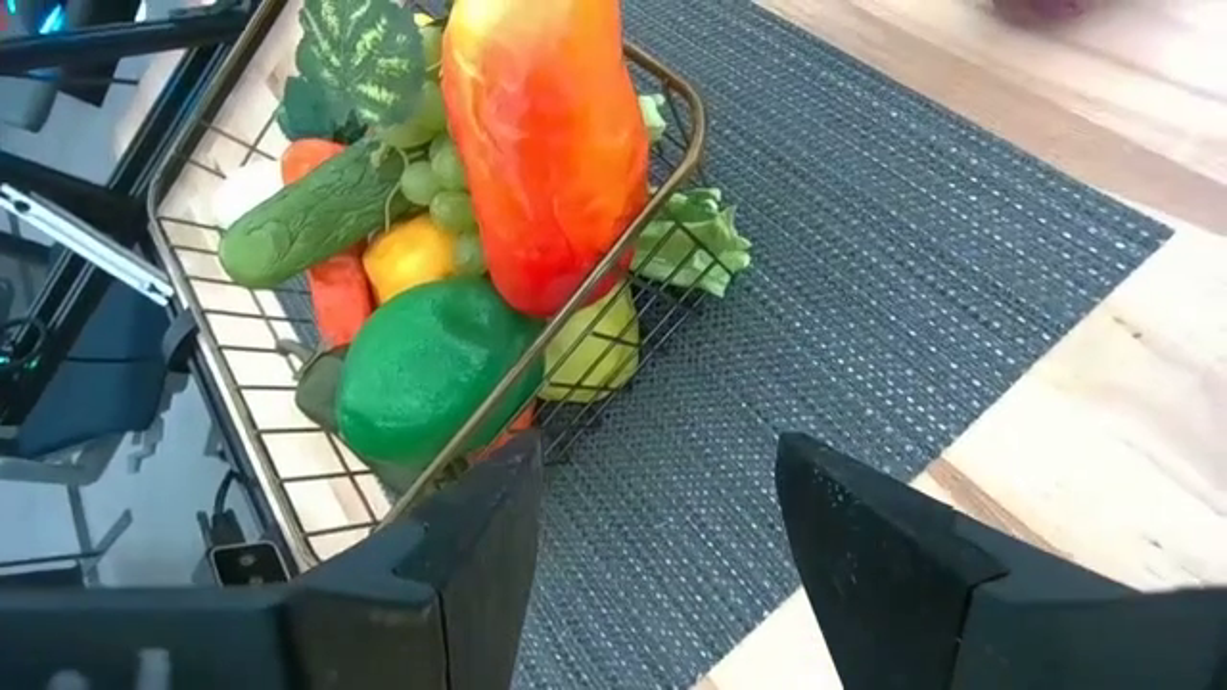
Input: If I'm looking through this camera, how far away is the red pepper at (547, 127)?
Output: 0.176 metres.
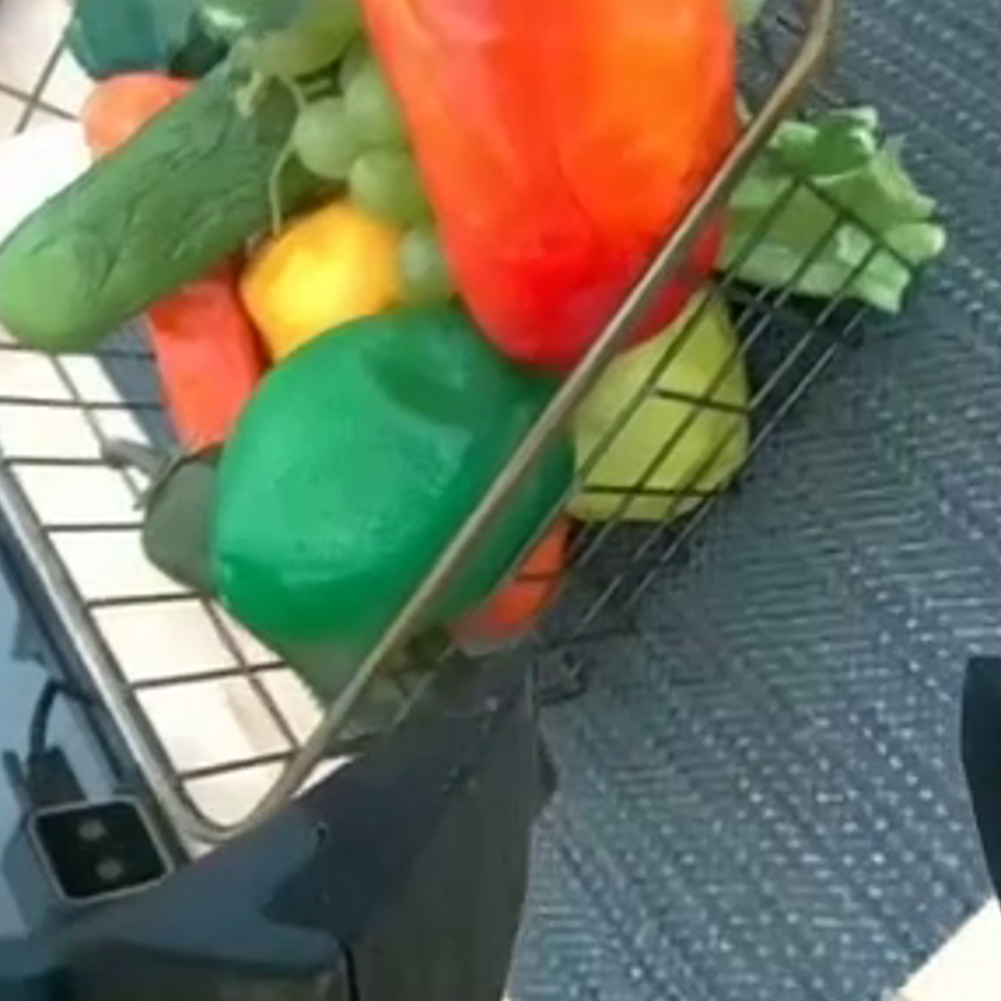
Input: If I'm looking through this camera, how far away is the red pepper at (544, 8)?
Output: 0.174 metres.
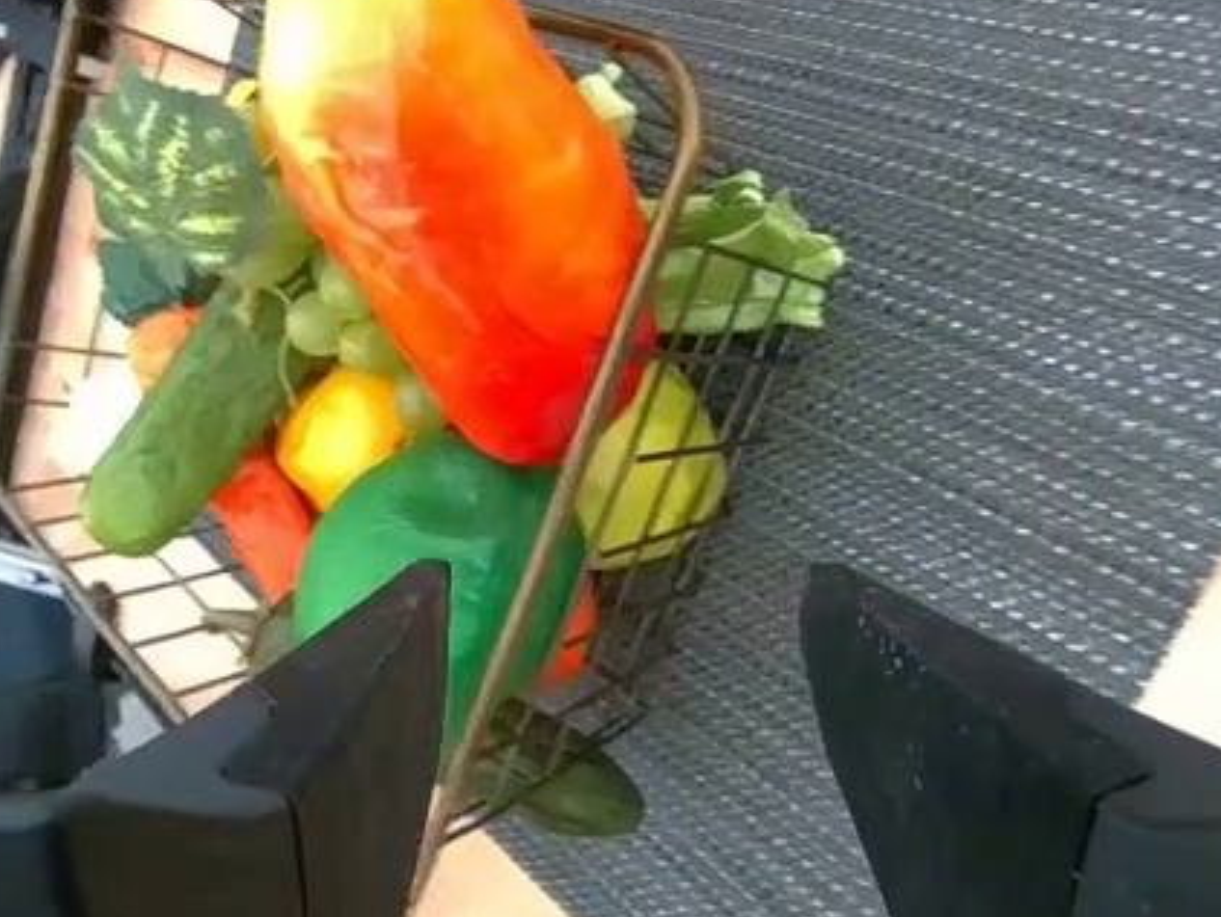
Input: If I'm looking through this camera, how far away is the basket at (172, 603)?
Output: 0.531 metres.
